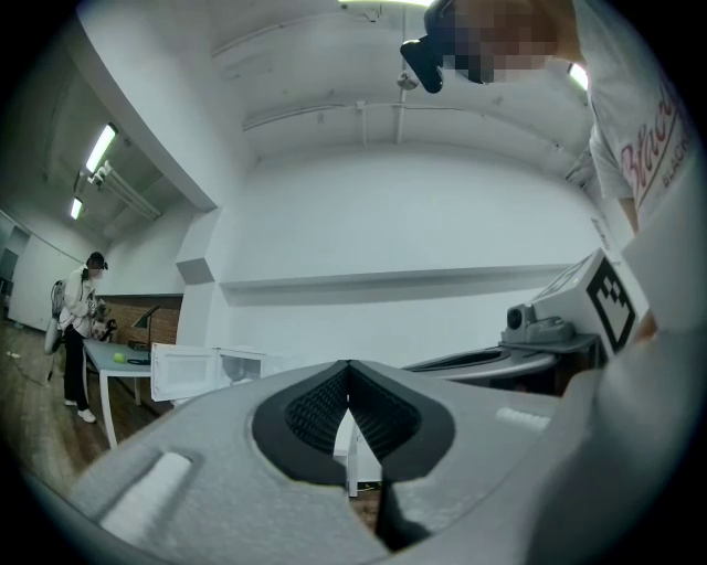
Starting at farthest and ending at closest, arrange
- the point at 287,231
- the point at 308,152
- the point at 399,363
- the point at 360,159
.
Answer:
1. the point at 308,152
2. the point at 360,159
3. the point at 287,231
4. the point at 399,363

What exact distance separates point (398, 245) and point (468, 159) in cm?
157.0

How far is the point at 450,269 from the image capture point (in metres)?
1.01

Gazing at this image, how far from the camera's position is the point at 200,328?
0.98 m

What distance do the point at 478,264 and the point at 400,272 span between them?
0.58 meters

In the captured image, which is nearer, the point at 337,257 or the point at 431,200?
the point at 337,257

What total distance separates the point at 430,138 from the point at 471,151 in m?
0.55

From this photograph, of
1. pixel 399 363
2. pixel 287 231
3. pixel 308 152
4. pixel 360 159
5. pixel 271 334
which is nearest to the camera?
pixel 399 363

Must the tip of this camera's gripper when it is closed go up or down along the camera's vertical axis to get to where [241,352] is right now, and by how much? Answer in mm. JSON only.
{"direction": "down", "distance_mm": 332}

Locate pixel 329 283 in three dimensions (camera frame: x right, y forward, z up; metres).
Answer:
(-0.148, 1.178, -0.027)

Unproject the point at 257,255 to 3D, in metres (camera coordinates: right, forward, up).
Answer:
(-0.704, 1.170, 0.182)

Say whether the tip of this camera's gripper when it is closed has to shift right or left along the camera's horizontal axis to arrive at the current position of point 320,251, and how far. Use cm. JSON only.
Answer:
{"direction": "left", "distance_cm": 21.1}

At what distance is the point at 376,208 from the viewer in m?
1.22

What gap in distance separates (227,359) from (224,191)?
1.46 meters

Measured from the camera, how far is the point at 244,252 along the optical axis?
47.20 inches

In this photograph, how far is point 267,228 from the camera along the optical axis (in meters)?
1.26

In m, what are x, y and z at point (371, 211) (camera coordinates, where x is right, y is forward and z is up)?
(0.161, 1.214, 0.520)

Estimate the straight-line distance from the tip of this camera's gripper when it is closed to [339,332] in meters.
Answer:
1.01

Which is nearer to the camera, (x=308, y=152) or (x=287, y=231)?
(x=287, y=231)

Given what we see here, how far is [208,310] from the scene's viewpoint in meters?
1.02

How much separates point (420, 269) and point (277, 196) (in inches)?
54.11

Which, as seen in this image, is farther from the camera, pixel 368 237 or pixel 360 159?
pixel 360 159

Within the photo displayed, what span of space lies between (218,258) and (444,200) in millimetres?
1920

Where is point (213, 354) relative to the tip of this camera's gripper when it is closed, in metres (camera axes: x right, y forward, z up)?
(-0.750, 0.601, -0.358)

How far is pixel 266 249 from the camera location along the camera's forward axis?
46.38 inches

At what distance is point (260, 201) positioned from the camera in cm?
140.1

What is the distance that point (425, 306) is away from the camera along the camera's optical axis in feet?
3.53
